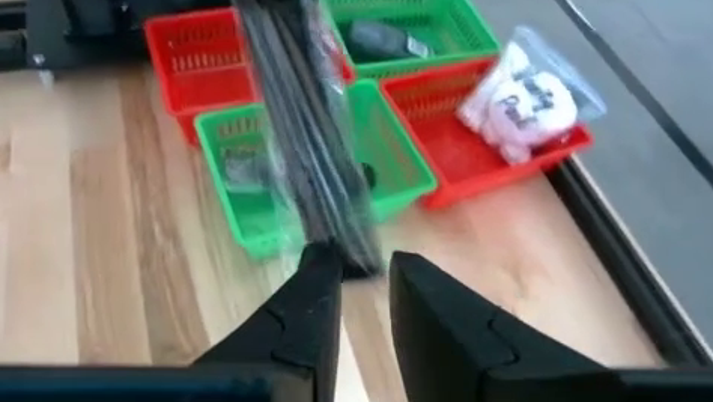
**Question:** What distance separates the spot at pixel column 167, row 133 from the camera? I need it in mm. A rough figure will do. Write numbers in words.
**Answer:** four hundred six millimetres

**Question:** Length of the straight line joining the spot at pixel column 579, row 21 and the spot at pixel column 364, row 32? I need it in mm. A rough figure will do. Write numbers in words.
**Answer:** two thousand ninety-six millimetres

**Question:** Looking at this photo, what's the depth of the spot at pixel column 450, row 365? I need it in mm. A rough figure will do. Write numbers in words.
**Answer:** seventy-one millimetres

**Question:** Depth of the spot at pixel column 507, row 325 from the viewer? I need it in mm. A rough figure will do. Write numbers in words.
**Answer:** seventy-one millimetres

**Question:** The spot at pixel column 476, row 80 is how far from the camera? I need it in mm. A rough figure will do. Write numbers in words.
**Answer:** four hundred fifty-three millimetres

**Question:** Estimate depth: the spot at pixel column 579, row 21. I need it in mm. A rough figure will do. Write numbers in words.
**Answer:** two thousand one hundred ninety-seven millimetres

